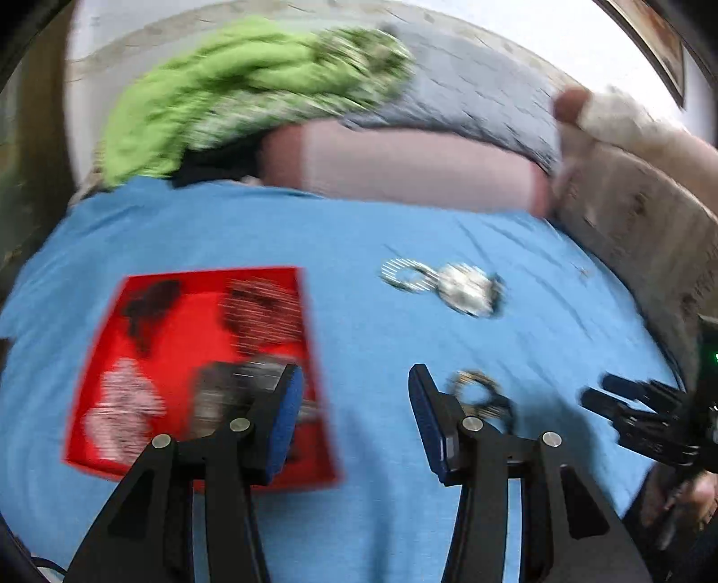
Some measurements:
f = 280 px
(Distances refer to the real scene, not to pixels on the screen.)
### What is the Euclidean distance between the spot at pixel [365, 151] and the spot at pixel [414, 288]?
~36.8 cm

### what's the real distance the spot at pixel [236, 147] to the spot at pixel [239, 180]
~8.5 cm

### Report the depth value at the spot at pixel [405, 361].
~27.7 cm

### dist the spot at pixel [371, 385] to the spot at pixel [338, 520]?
~13.0 cm

